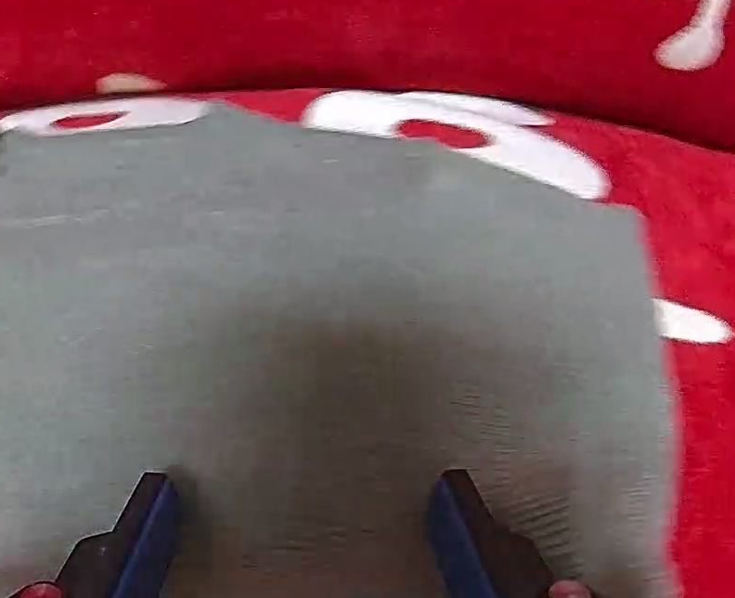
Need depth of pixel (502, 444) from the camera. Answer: Approximately 133 millimetres.
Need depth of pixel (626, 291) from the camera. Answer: Approximately 169 millimetres.
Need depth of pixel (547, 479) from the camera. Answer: Approximately 126 millimetres.
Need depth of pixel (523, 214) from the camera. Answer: Approximately 201 millimetres.
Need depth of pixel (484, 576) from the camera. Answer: Approximately 83 millimetres.
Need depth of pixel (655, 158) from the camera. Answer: Approximately 274 millimetres.
